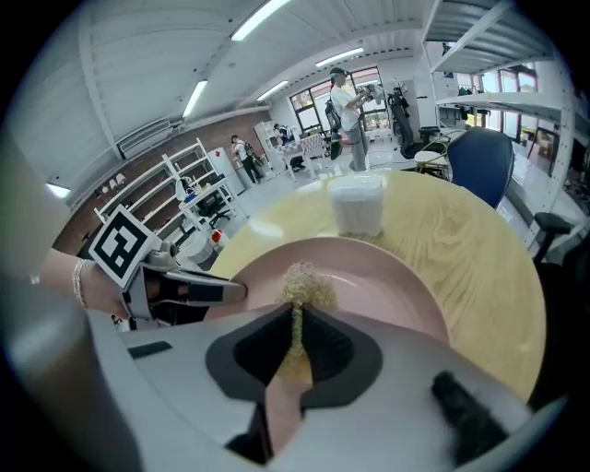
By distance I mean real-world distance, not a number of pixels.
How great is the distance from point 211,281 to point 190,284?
25mm

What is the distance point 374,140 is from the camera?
392.3 cm

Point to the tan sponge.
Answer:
[310,285]

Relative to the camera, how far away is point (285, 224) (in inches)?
11.88

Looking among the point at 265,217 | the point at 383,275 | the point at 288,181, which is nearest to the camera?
the point at 383,275

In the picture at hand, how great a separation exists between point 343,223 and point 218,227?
3063 mm

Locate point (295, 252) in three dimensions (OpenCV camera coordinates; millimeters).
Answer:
(-4, 22, 188)

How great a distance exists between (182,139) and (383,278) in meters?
5.230

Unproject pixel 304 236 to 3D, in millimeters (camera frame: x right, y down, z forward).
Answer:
(12, 1, 249)

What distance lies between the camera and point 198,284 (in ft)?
0.433

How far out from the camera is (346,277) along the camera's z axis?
142 millimetres

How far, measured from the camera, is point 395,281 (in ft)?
0.387

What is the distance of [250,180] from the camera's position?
433.9cm

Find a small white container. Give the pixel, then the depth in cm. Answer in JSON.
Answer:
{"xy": [357, 204], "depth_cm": 16.0}

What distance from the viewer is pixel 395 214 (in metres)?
0.210

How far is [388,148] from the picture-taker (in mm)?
2986

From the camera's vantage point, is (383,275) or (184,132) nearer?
(383,275)

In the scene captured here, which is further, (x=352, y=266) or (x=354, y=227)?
(x=354, y=227)

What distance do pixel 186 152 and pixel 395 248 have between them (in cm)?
476.7
